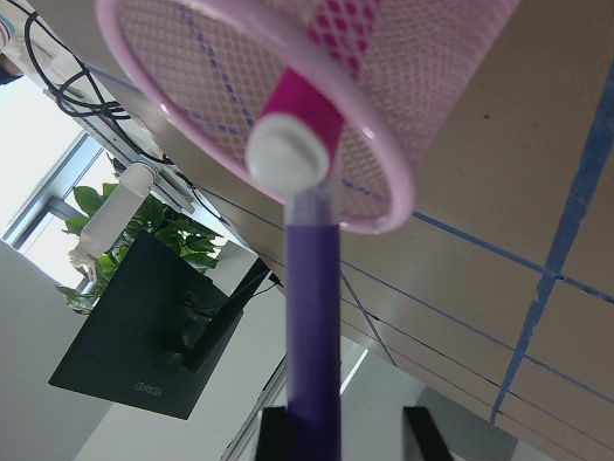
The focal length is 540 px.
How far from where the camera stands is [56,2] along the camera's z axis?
449 mm

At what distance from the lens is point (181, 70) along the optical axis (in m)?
0.163

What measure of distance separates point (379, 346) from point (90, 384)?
578 millimetres

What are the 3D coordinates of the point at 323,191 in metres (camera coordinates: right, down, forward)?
(0.004, -0.009, 0.132)

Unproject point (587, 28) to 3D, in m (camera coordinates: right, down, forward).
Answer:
(0.092, -0.066, 0.180)

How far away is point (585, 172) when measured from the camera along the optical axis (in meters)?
0.244

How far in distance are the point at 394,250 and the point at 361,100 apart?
16.28 inches

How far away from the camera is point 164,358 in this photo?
1186 millimetres

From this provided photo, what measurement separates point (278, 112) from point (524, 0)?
0.131 metres

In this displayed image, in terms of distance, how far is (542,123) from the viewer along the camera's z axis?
0.233 metres

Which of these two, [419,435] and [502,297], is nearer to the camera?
[419,435]

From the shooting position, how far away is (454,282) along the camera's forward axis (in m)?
0.486

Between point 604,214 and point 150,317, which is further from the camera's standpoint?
point 150,317

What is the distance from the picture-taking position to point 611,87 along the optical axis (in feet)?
0.640

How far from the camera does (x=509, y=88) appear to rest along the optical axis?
0.226 m

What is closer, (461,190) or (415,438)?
(415,438)

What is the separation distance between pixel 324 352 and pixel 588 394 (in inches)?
20.51

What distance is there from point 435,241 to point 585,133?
8.11 inches

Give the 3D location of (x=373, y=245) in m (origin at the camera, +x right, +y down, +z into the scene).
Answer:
(0.065, 0.014, 0.528)

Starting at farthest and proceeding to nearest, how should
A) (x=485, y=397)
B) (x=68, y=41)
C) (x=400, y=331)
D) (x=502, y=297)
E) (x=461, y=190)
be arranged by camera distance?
(x=485, y=397) > (x=400, y=331) > (x=68, y=41) > (x=502, y=297) > (x=461, y=190)

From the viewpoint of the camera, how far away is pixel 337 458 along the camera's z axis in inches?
5.51

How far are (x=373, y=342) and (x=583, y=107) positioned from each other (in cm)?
97.4

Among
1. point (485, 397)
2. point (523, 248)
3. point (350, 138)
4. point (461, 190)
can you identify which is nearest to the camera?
point (350, 138)
